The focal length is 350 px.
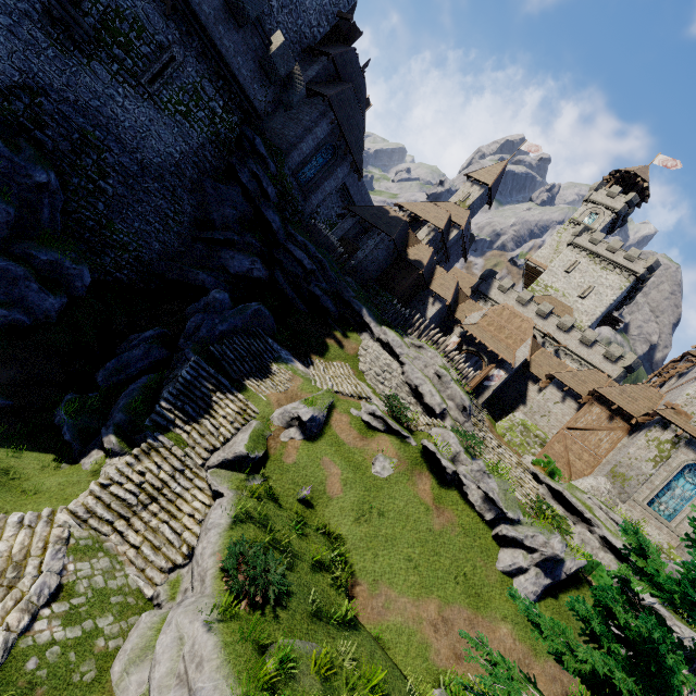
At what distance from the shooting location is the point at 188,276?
73.9ft

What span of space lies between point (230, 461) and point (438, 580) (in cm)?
932

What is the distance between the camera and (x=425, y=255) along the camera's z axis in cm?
3534

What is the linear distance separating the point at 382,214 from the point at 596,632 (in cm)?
3459

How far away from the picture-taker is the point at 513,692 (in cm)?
558

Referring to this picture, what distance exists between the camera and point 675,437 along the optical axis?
20.2m

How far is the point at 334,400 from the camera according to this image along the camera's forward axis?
19.5 m

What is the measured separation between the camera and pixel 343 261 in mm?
34000

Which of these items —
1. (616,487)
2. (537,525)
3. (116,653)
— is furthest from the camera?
(616,487)

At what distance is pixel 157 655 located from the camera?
7.30 m

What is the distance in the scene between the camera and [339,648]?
359 inches

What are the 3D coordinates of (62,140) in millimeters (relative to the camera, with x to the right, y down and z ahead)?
(-13586, -9860, 16562)

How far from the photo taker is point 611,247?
162ft

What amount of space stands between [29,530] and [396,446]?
13.9 metres

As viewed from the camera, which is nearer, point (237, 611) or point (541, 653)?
point (237, 611)

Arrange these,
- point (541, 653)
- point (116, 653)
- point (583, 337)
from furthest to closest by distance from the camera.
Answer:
point (583, 337)
point (541, 653)
point (116, 653)

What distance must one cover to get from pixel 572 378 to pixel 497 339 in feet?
21.9

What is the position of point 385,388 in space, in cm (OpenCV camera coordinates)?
(275, 299, 2550)

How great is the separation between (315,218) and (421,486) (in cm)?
3827

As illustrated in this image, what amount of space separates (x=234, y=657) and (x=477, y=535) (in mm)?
12099

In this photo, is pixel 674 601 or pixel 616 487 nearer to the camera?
pixel 674 601

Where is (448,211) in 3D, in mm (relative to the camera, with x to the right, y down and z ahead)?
(11861, -16092, 41031)

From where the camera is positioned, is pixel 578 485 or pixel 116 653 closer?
pixel 116 653
